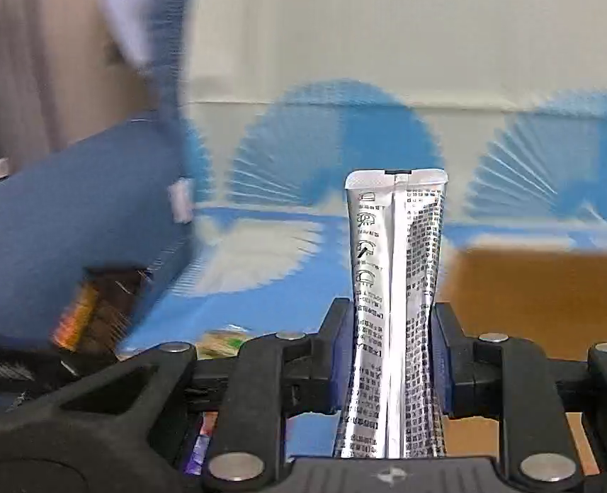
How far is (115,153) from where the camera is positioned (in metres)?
0.61

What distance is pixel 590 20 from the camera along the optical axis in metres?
0.48

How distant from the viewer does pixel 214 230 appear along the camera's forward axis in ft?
2.29

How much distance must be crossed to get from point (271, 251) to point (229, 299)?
99mm

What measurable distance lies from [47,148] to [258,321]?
0.72 m

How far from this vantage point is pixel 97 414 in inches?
2.91

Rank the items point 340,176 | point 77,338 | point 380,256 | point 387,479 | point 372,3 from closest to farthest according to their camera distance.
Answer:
1. point 387,479
2. point 380,256
3. point 77,338
4. point 372,3
5. point 340,176

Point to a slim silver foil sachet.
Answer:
(396, 280)

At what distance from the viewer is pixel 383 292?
142 millimetres

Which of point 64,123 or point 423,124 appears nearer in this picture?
point 423,124

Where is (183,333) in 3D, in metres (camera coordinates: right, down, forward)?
(-0.126, 0.090, 0.535)

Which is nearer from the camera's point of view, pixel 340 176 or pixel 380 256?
pixel 380 256

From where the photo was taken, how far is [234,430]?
7.0 centimetres

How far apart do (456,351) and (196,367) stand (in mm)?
50

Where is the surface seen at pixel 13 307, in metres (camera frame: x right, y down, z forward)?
(-0.252, 0.058, 0.407)

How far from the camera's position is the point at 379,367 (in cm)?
12.7

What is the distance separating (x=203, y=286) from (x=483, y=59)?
0.41m

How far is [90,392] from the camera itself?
8.2cm
